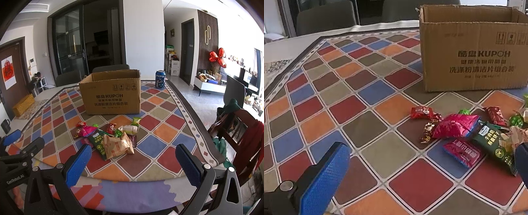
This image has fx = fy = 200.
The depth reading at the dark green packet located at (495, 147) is 10.2 inches.
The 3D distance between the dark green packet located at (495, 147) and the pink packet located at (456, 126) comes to 2.6 inches.
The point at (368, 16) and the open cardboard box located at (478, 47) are 136.8 inches apart.
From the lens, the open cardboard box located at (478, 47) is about 12.9 inches away.
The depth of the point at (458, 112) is 14.1 inches.
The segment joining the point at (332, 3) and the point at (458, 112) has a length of 37.7 inches.
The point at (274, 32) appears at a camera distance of 71.6 inches.
